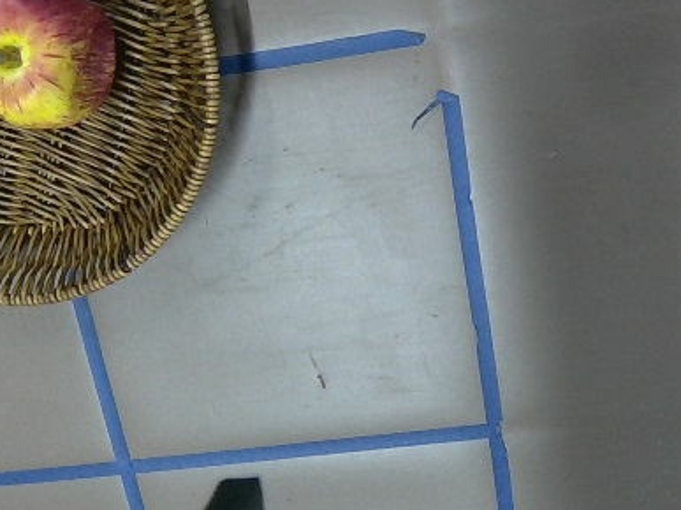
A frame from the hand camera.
[request] From where the camera is, is the spot at (85, 7) the more distant one compared to the spot at (139, 301)?
[reply] no
[request] I wonder if the spot at (39, 203) is further away from the camera than the spot at (53, 505).
[reply] no
[request] Using depth, how far is the spot at (629, 148) from the spot at (674, 454) in centimeters? No need to be exact. Number only.
[reply] 19
[request] The spot at (205, 495) is how far from the camera in centimeters? No need to be exact. Number only.
[reply] 55
[request] Guess how far the spot at (629, 148) is from the lens. (in centimeters) No need to be exact. Number only.
[reply] 43
[request] Camera distance of the spot at (674, 454) in centimeters? No need to be exact. Number only.
[reply] 48
[request] Give an estimate of the distance between the spot at (39, 203) and the spot at (205, 495). (in centimeters) No need to be exact. Number only.
[reply] 21
